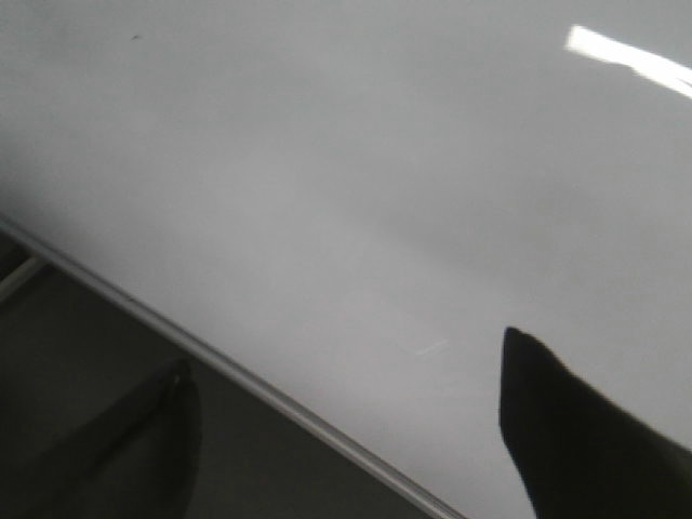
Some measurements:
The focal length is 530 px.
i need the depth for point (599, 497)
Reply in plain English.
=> Point (599, 497) appears at a camera distance of 7.6 cm.
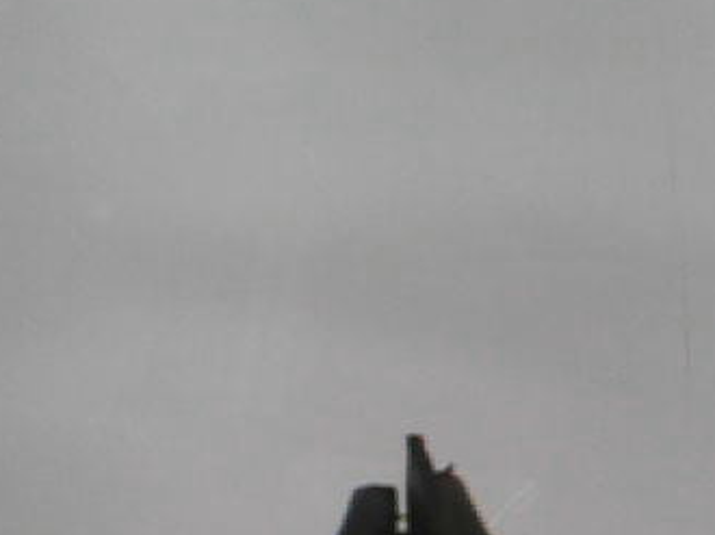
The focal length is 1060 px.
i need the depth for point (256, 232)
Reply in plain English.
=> Point (256, 232) appears at a camera distance of 34.8 cm.
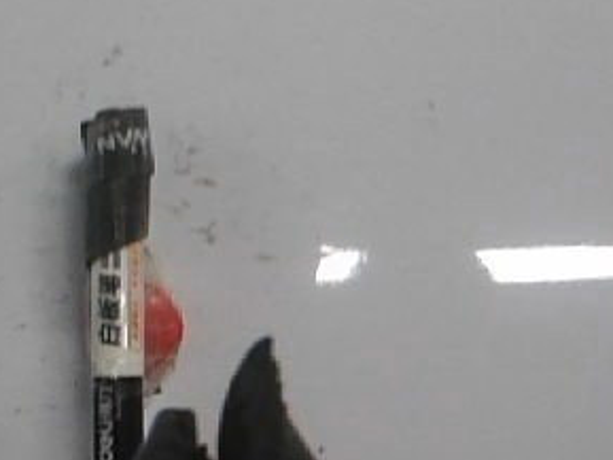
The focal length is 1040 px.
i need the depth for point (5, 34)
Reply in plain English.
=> Point (5, 34) appears at a camera distance of 34.1 cm.
